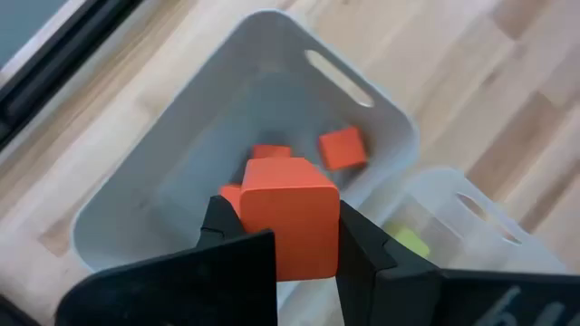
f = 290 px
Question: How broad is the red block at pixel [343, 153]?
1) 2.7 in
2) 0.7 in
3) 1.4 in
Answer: 3)

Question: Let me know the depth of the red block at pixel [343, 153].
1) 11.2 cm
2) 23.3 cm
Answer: 2)

